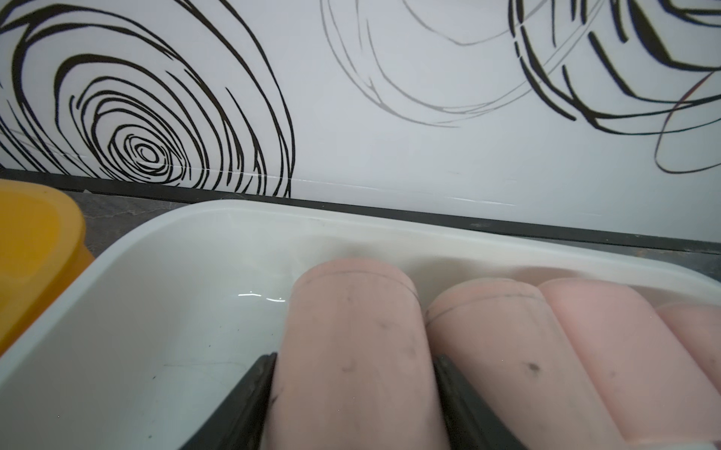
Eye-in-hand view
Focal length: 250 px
tool-frame up/down offset to the white tray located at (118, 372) - Down: 0.9 inches
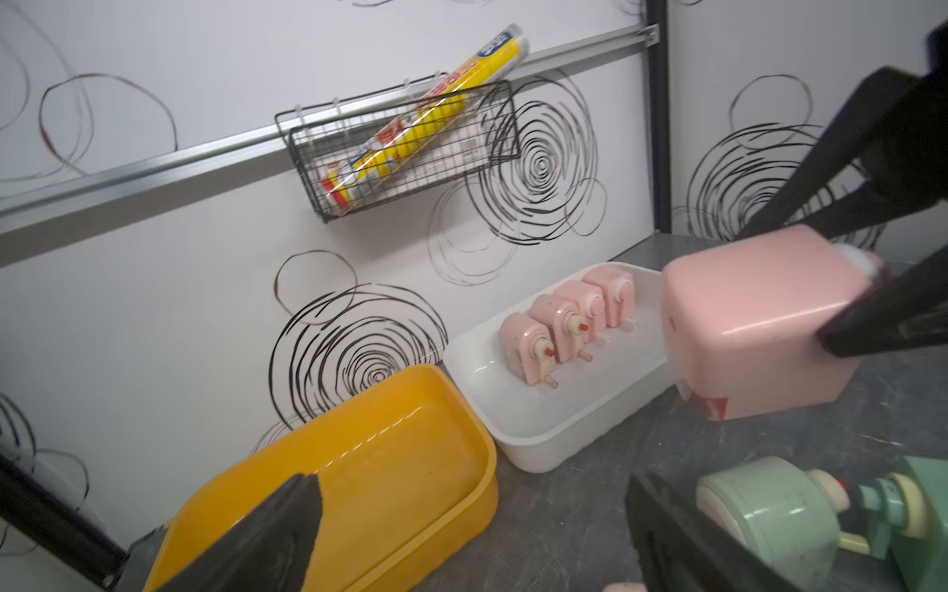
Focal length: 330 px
tool-frame up/down offset to the pink pencil sharpener located at (752, 294) - Up: 1.0 inches
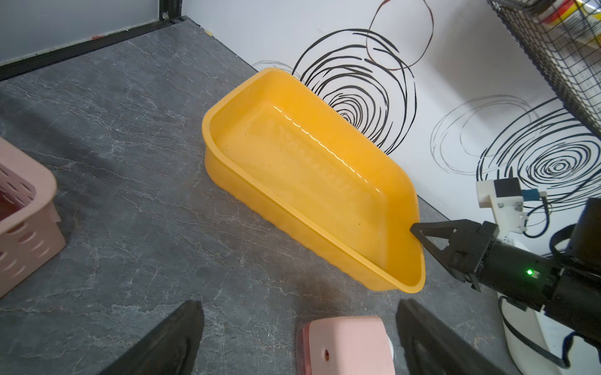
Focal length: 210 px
tool-frame up/down offset to the pink pencil sharpener - Down: 4.2 inches
